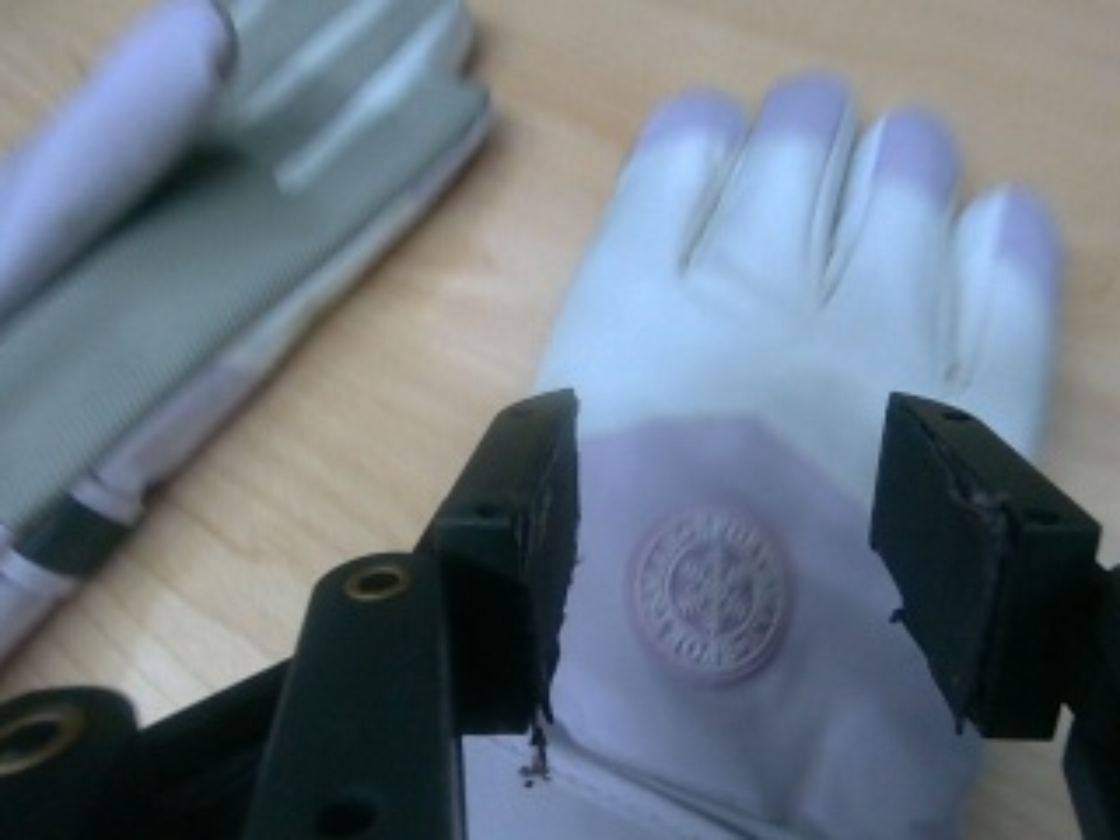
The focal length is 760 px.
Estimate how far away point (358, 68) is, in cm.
21.4
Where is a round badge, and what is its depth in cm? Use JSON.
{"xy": [708, 582], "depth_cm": 13.1}
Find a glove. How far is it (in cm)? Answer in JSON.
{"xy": [145, 253], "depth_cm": 18.3}
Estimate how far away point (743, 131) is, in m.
0.188
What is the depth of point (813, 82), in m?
0.200
